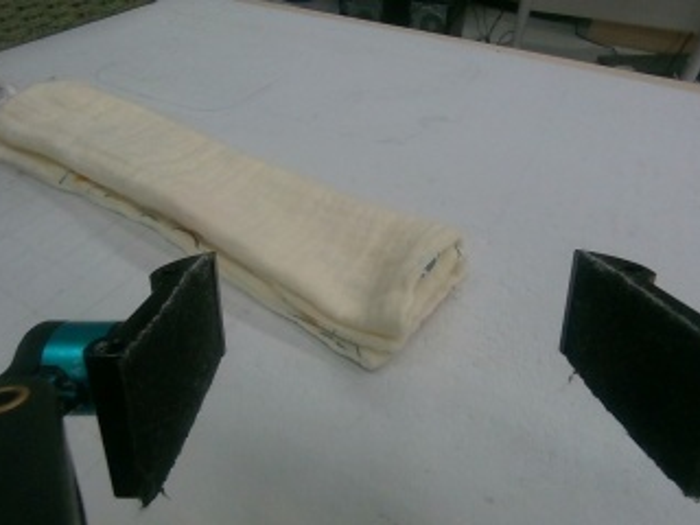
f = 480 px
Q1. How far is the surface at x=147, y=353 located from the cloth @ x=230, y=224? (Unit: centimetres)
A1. 14.7 cm

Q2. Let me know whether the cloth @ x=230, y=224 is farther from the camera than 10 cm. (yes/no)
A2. yes

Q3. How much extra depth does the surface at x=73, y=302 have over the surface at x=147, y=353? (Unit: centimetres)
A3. 13.5 cm

